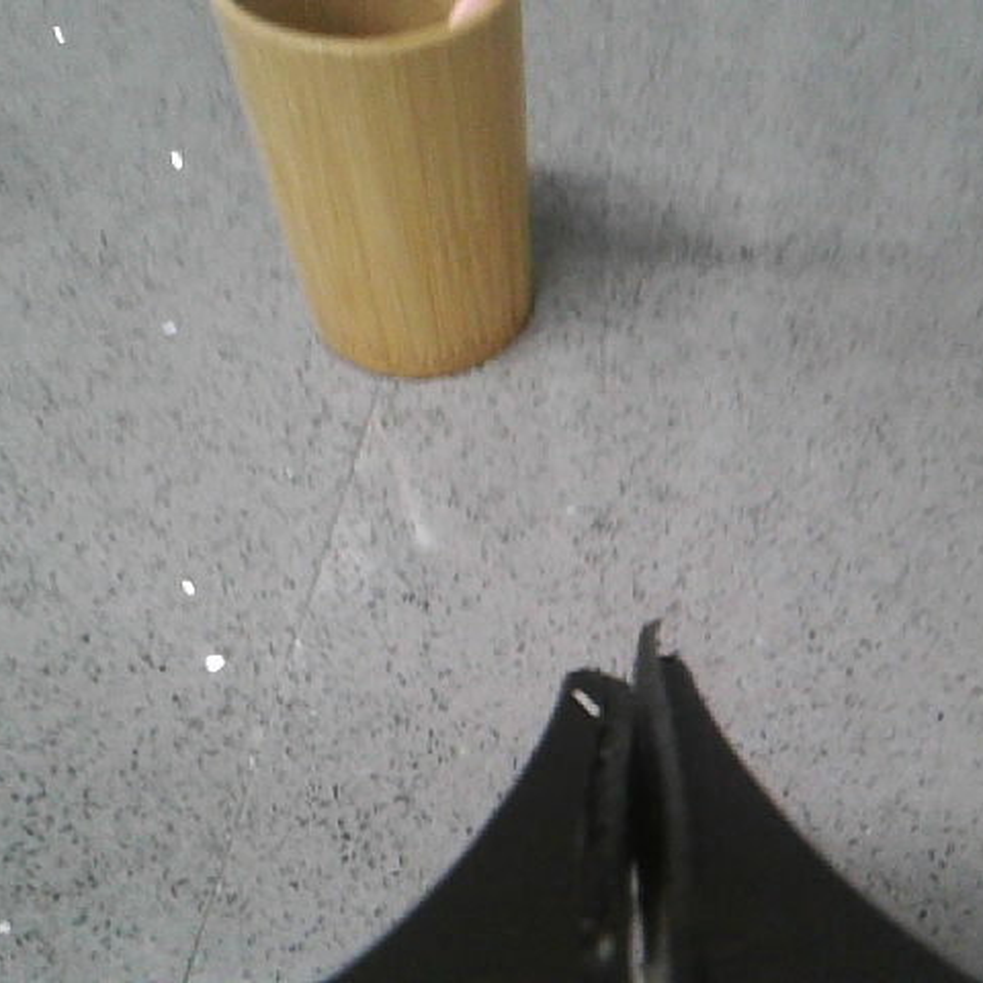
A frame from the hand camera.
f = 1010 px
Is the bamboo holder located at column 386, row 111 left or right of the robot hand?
Left.

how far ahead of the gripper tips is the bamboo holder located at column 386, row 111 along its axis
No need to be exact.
18 centimeters.

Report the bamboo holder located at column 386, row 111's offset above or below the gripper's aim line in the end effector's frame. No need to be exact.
Up 7 centimeters.

